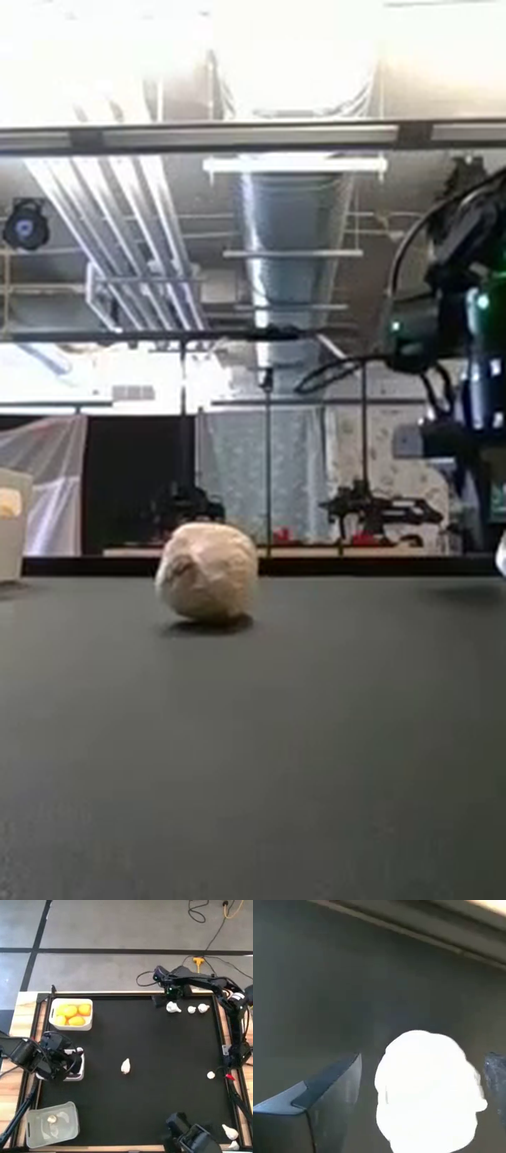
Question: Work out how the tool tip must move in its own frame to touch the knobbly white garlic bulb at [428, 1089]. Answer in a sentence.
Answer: I'd say 0.001 m to the left, 0.007 m down and 0.010 m back.

